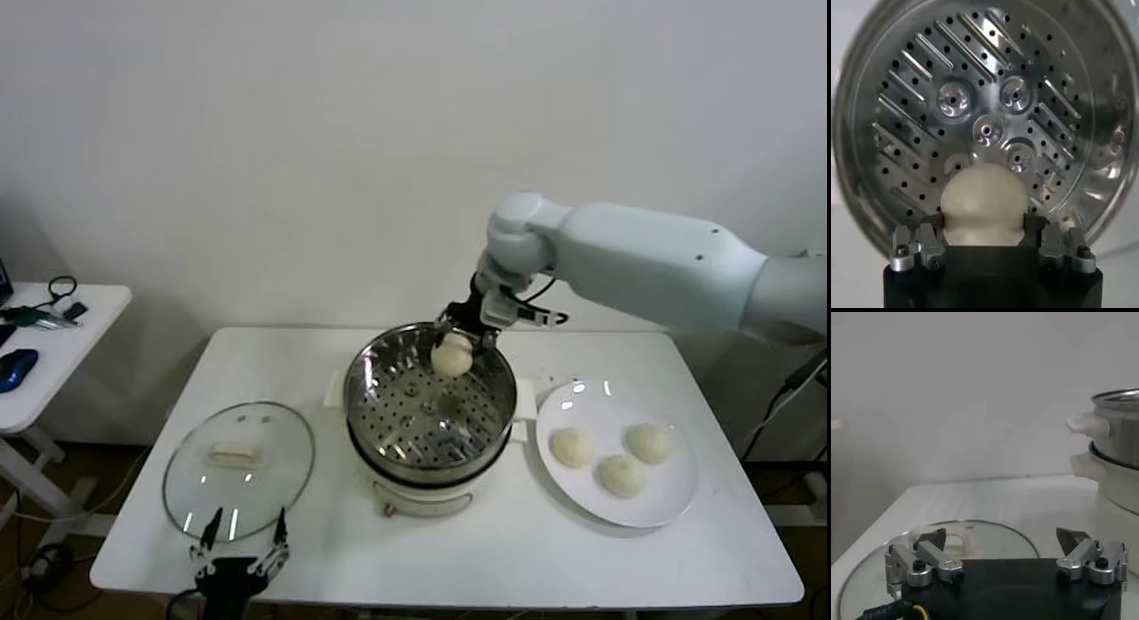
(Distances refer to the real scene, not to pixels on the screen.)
Q1. how far away is the point at (x=1135, y=48) from the point at (x=1023, y=151)
A1. About 5.7 inches

Q2. how far away is the point at (x=919, y=59) from the point at (x=954, y=51)
A2. About 1.5 inches

Q3. how far away is the point at (x=879, y=158) from the point at (x=1074, y=115)
A3. About 8.8 inches

Q4. depth of the point at (x=919, y=59)
A4. About 10.5 inches

Q5. What's the camera depth reading for the point at (x=1023, y=151)?
A5. About 12.5 inches

